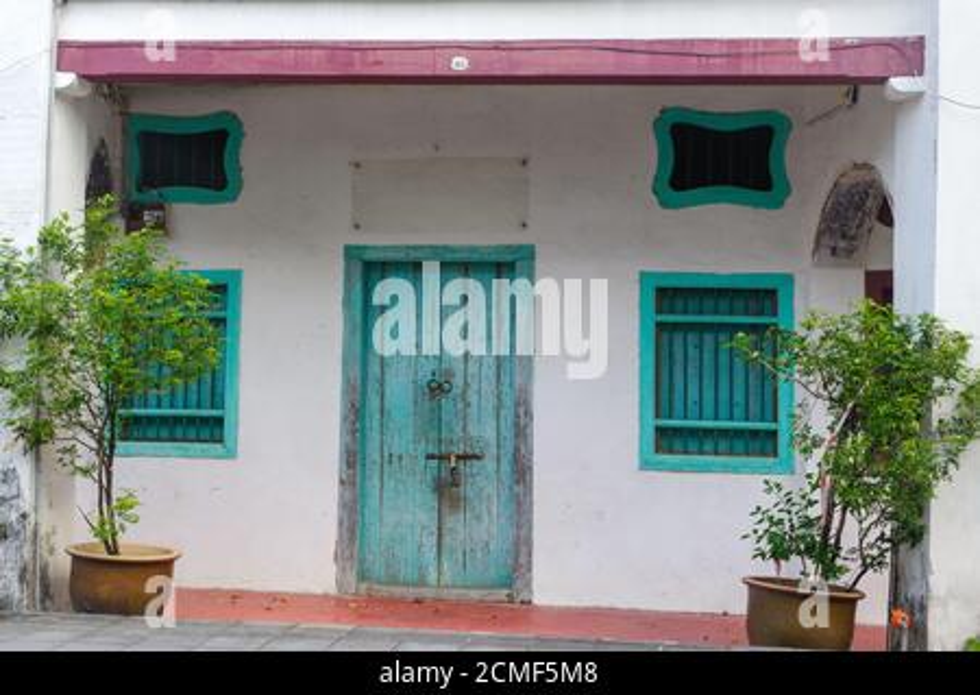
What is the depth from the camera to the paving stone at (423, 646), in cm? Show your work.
Opposite edges: (395, 646), (462, 647)
Actual span parallel to the image plane: about 34.4 cm
Span in pixels = sqrt((462 - 395)^2 + (647 - 646)^2) = 67 px
Focal length: about 1380 px
Distance = focal length * actual span / span in pixels = 1380 * 34.4 / 67 = 708.5 cm
